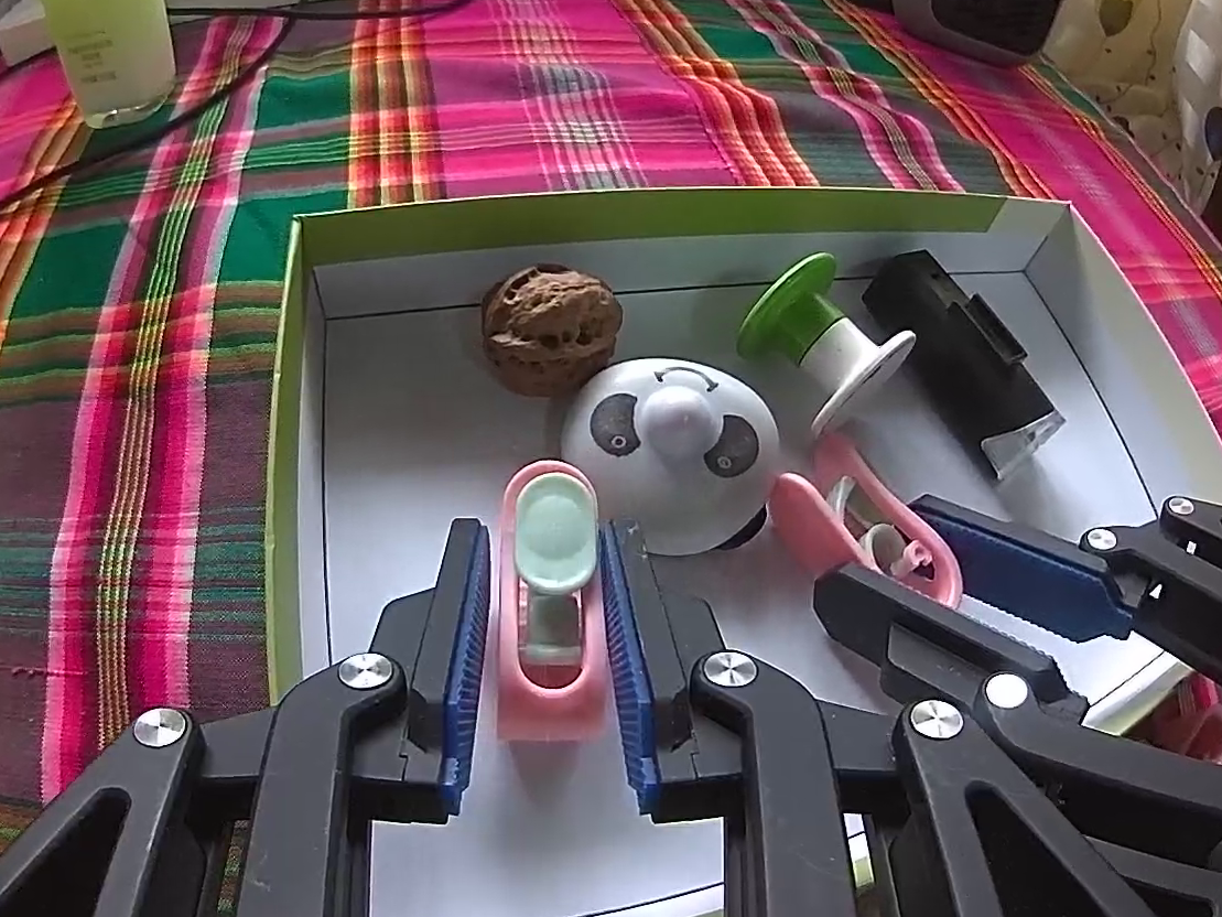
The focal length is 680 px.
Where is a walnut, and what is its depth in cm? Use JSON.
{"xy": [551, 321], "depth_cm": 13.9}
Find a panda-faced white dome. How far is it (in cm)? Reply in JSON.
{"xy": [673, 441], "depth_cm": 12.9}
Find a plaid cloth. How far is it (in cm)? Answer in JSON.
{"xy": [31, 554], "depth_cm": 12.2}
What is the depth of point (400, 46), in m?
0.254
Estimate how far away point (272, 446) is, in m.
0.105
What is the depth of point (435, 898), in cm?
9.2
